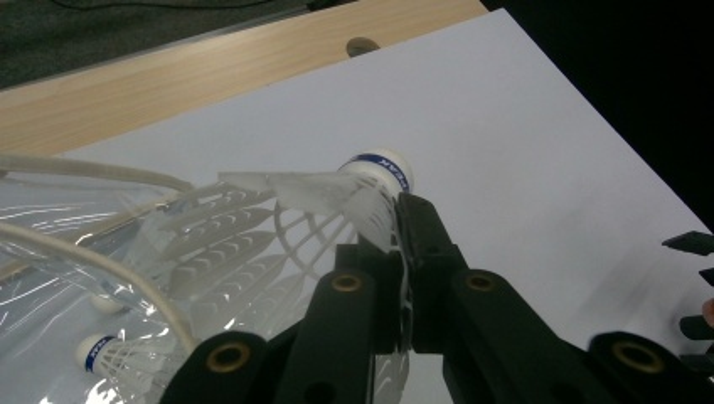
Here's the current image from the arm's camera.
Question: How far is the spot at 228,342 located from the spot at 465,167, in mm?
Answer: 396 mm

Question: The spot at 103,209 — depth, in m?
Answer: 0.310 m

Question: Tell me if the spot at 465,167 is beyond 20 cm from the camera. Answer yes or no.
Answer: Yes

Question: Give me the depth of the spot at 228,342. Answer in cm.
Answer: 6.1 cm

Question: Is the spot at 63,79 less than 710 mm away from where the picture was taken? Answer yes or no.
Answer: Yes

